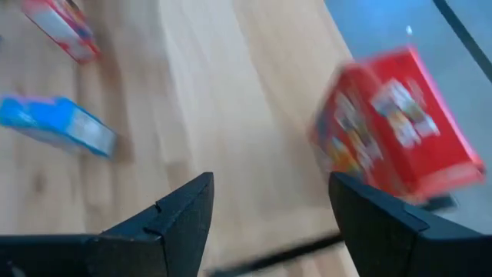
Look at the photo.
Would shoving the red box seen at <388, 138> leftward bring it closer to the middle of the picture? Yes.
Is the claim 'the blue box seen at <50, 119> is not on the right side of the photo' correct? Yes.
